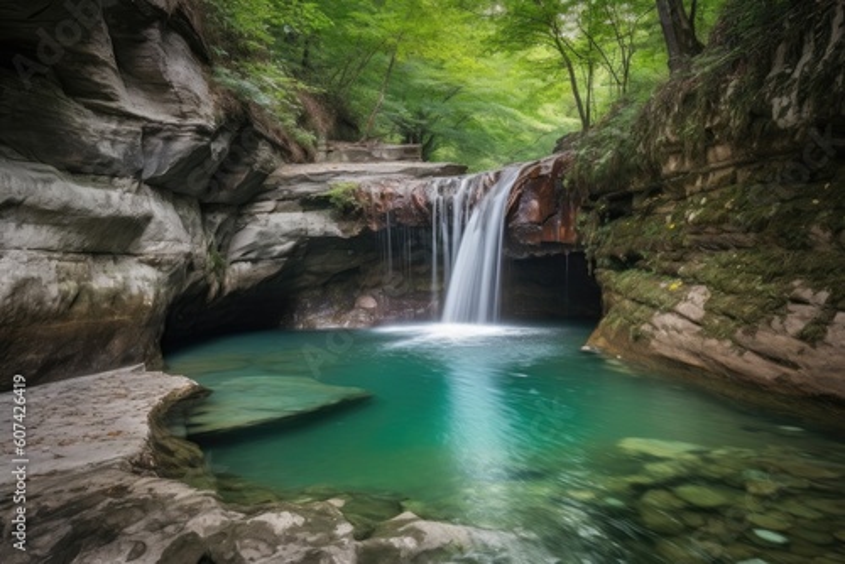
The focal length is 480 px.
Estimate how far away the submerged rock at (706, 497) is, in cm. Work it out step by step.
Endpoints: (672, 490), (731, 502)
Actual size ≈ 39.8 cm
Size in the image = √((731 − 672)² + (502 − 490)²) = 60 px
Distance from the camera = focal length × actual size / size in the image = 480 × 39.8 / 60 = 318.4 cm
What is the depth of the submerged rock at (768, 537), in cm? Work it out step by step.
Endpoints: (752, 529), (788, 541)
Actual size ≈ 21.2 cm
Size in the image = √((788 − 752)² + (541 − 529)²) = 38 px
Distance from the camera = focal length × actual size / size in the image = 480 × 21.2 / 38 = 267.8 cm
